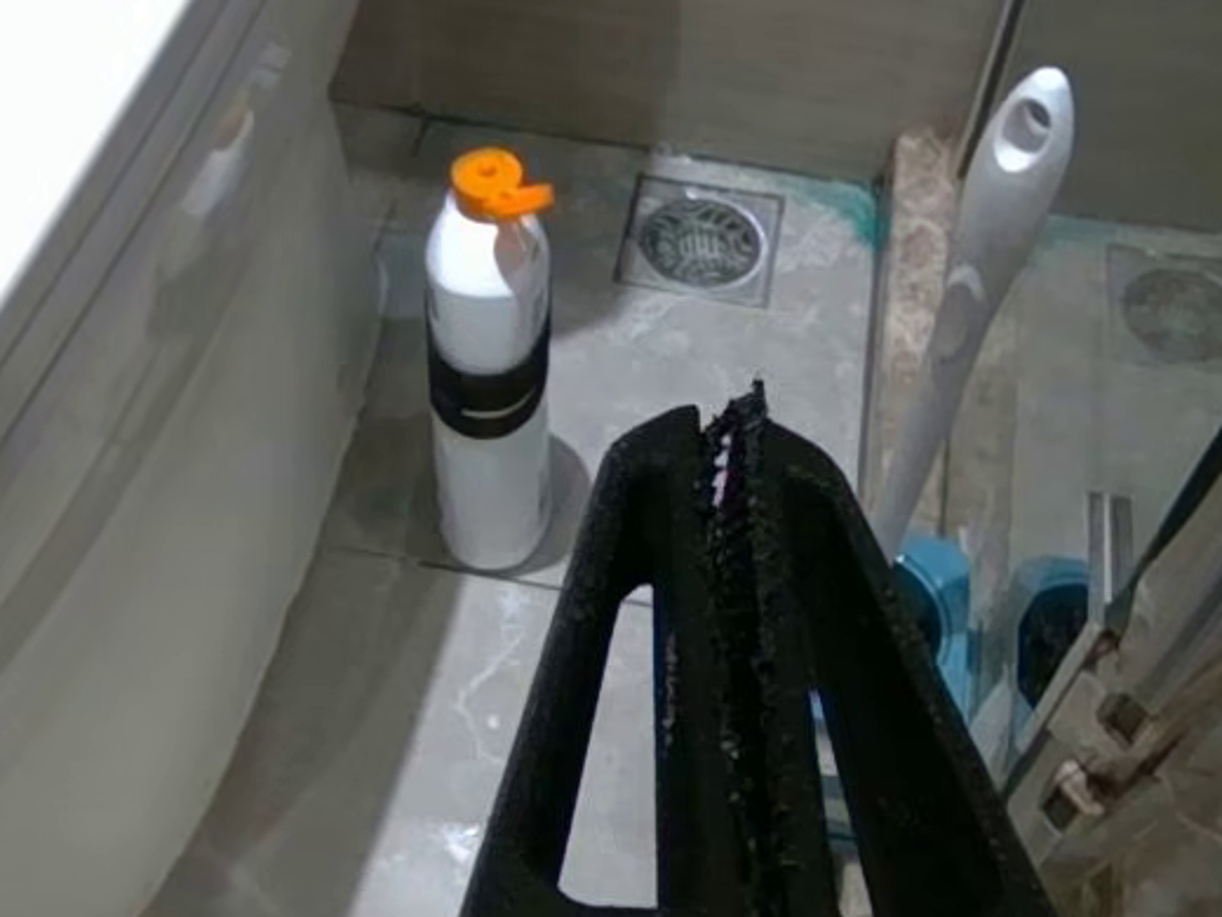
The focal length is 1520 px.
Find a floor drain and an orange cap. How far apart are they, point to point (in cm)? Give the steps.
Floor drain: at (699, 236), depth ≈ 94.3 cm
Orange cap: at (489, 172), depth ≈ 61.1 cm
Gap across the image ≈ 12.0 cm
Depth gap = 94.3 - 61.1 = 33.2 cm
Total distance = √(gap across the image² + depth gap²) = √(12.0² + 33.2²) = 35.3 cm
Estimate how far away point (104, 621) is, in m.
0.602
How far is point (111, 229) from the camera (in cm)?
41.7
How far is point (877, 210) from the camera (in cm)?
94.8
